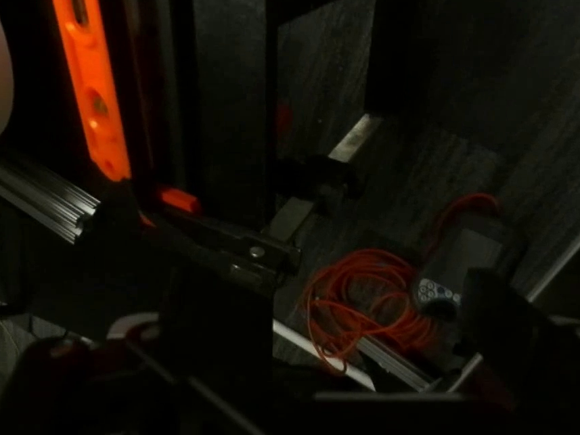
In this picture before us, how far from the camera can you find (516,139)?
1.012 m

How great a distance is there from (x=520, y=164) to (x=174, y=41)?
93.8cm

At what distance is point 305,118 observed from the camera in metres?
1.162

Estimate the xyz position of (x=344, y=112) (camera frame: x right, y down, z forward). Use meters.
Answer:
(0.118, -0.232, 1.115)

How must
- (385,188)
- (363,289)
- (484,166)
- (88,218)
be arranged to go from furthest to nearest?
(363,289) → (385,188) → (484,166) → (88,218)

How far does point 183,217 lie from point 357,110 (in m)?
0.877

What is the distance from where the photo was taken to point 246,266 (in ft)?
0.833

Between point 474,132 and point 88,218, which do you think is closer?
point 88,218

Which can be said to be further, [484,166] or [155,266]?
[484,166]

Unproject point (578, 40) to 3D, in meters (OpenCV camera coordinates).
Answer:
(0.481, -0.299, 0.893)

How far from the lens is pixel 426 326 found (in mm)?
1219

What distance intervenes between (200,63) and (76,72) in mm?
65

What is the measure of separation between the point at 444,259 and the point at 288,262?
927 mm

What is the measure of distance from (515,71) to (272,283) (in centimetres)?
86.8

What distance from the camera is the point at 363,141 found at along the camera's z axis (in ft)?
1.327

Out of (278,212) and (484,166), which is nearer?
(278,212)

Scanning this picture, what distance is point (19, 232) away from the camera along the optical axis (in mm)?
372

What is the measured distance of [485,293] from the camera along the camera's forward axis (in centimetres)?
15.2

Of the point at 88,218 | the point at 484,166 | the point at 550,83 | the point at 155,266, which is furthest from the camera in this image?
the point at 484,166

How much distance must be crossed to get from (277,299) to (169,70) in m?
1.251

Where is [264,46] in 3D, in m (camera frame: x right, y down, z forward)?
(-0.013, -0.083, 0.241)

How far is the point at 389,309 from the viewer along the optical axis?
127.4 centimetres

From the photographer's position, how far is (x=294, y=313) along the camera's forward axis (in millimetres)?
1468
